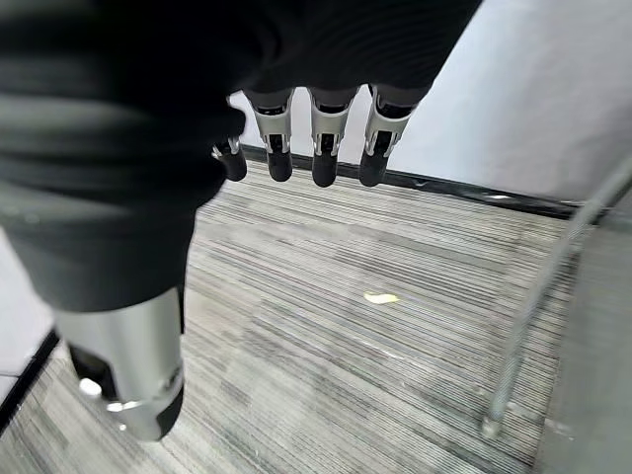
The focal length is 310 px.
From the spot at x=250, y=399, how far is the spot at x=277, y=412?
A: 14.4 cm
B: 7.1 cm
B
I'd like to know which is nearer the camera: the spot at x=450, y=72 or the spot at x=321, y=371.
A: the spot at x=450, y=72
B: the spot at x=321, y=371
A
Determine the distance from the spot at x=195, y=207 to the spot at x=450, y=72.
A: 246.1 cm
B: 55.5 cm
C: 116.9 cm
B
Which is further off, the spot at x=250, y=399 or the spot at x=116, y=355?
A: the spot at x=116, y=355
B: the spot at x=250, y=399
B
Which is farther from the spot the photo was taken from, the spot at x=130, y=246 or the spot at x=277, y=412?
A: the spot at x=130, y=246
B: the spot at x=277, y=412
B
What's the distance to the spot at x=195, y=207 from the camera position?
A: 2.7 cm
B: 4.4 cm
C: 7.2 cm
C
